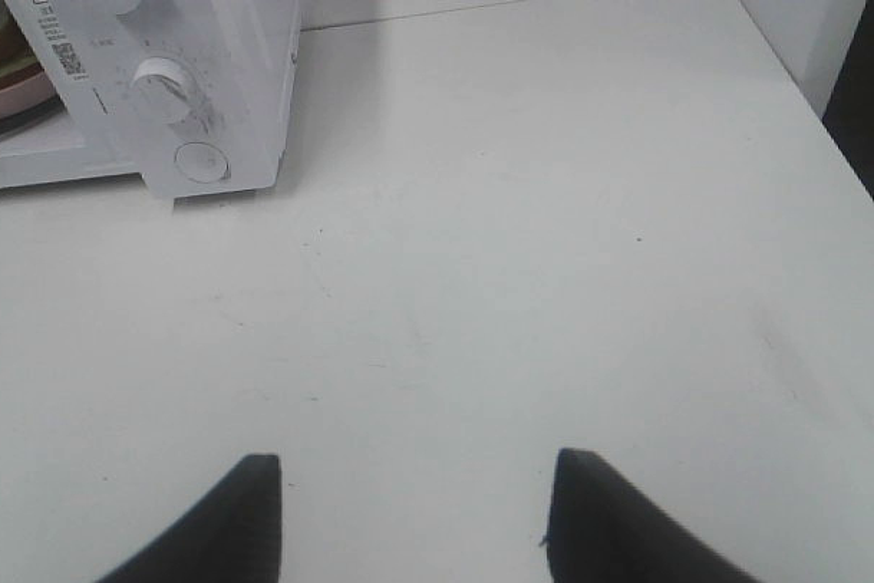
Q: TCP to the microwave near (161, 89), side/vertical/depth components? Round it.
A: 6 in to the left, 2 in up, 14 in forward
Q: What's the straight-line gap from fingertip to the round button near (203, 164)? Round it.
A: 17 in
